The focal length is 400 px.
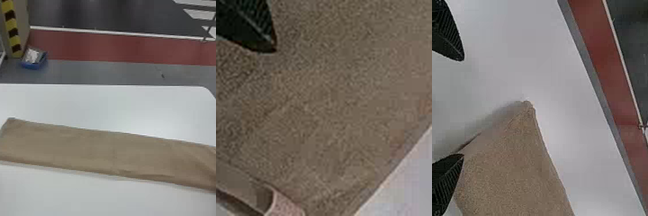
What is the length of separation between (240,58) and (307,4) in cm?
4.9

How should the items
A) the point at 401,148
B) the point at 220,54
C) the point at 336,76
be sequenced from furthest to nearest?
the point at 401,148, the point at 336,76, the point at 220,54

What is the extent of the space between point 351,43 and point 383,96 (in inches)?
1.73

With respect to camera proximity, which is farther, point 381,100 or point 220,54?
point 381,100

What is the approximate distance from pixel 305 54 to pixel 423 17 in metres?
0.09

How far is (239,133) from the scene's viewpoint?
246 mm

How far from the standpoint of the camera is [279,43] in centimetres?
24.7

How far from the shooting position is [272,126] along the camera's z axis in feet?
0.83

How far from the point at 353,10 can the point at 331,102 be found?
0.196 ft

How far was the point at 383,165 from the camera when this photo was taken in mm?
292

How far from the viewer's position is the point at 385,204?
31.9 centimetres

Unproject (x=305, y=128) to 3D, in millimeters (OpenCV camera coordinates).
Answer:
(-10, 13, 261)

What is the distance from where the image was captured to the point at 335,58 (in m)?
0.26

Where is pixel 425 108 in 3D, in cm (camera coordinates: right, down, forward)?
(7.7, -0.1, 30.2)

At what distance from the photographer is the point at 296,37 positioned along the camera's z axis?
251 mm

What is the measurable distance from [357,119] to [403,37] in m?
0.07

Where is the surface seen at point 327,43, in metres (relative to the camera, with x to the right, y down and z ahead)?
(0.003, -0.040, 0.259)

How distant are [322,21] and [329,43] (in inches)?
0.54

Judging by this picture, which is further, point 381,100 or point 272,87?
point 381,100

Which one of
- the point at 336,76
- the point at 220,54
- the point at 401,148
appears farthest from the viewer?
the point at 401,148

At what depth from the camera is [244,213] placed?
0.823 feet

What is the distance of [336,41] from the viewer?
0.857 ft

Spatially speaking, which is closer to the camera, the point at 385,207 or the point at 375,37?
the point at 375,37
